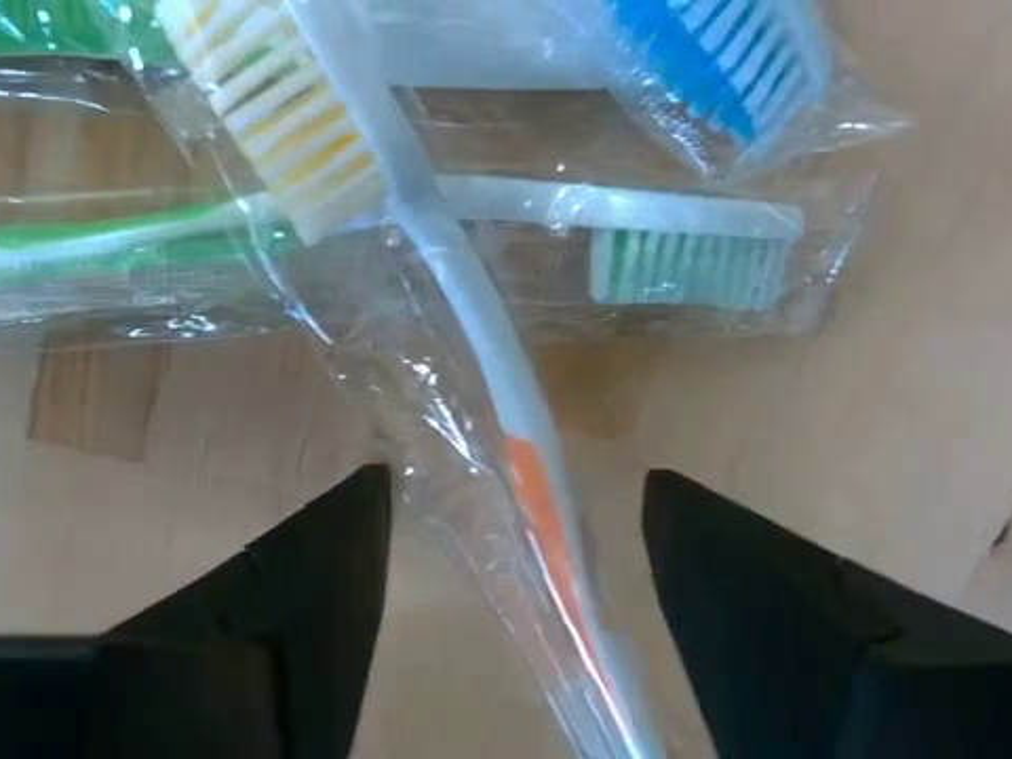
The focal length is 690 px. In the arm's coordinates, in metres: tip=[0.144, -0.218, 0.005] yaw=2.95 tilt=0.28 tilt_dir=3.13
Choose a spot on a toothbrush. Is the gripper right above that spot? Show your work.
Toothbrush: at (285, 76)
Where the gripper would land: (514, 504)
Error right in the image ~ -0.032 m
Error up in the image ~ 0.061 m
Image right, in the arm's axes = (cos(yaw), sin(yaw)) = (cos(2.95), sin(2.95)) = (-0.982, 0.190)
Image up, in the arm's axes = (-sin(yaw), cos(yaw)) = (-0.190, -0.982)
Move = error right * image right + error up * image up = -0.032 * (-0.982, 0.190) + 0.061 * (-0.190, -0.982) = (0.020, -0.066) m
Target = tip + move = (0.144, -0.218) + (0.020, -0.066) = (0.164, -0.284) m
Length of the move = sqrt(0.020**2 + (-0.066)**2) = 0.069 m
Lined up (within 0.02 m)? 0.069 >= 0.02, so no
